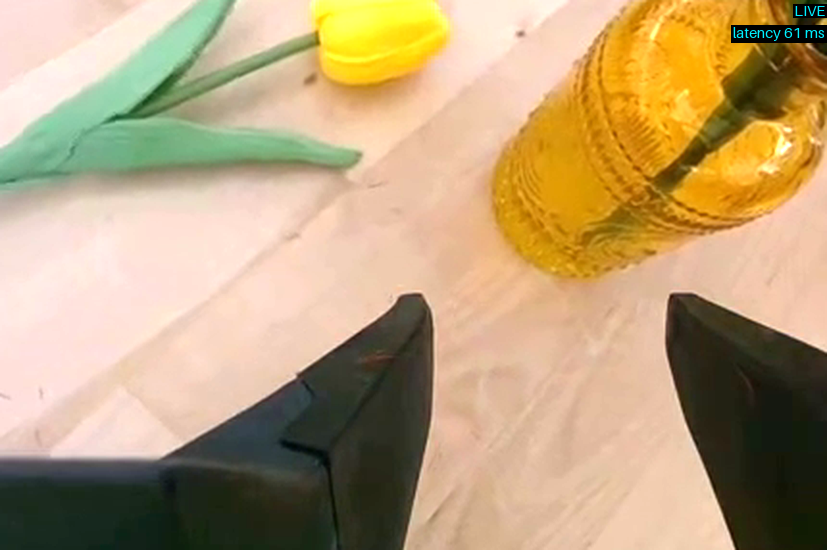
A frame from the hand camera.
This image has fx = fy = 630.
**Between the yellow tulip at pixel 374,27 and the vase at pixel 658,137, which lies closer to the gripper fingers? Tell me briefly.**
The nearer one: the vase.

